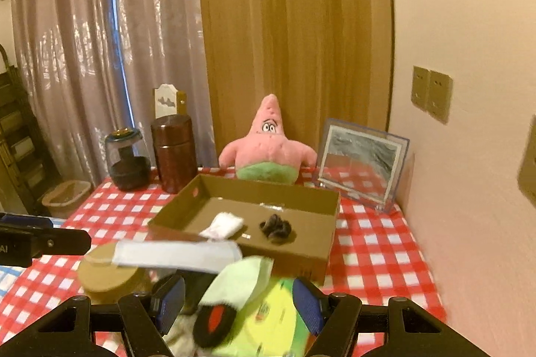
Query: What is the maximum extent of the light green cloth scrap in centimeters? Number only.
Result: 9.4
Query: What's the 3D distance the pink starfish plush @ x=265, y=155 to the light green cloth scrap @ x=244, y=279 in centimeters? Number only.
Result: 38.0
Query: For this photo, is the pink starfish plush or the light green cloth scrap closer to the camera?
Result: light green cloth scrap
